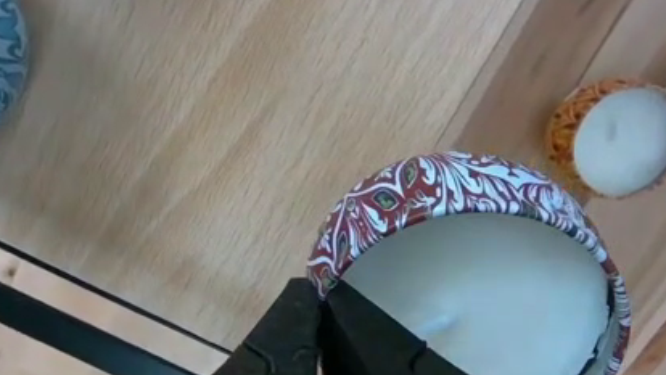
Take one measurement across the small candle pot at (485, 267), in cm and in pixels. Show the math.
Real size ≈ 6.8 cm
Edges: (349, 192), (626, 340)
Apparent size = √((626 − 349)² + (340 − 192)²) = 314 px
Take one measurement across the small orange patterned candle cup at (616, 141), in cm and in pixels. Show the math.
Real size ≈ 6.1 cm
Edges: (616, 79), (616, 197)
Apparent size = 197 − 79 = 118 px
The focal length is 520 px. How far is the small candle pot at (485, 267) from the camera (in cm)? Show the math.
Distance from the camera = focal length × real size / apparent size = 520 × 6.8 / 314 = 11.3 cm
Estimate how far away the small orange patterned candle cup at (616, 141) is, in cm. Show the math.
Distance from the camera = focal length × real size / apparent size = 520 × 6.1 / 118 = 26.9 cm
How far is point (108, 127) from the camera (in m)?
0.158
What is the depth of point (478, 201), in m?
0.098
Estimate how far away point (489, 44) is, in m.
0.149
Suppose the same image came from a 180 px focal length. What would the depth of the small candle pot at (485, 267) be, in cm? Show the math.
Distance from the camera = focal length × real size / apparent size = 180 × 6.8 / 314 = 3.9 cm
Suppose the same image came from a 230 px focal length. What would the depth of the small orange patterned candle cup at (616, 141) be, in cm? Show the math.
Distance from the camera = focal length × real size / apparent size = 230 × 6.1 / 118 = 11.9 cm
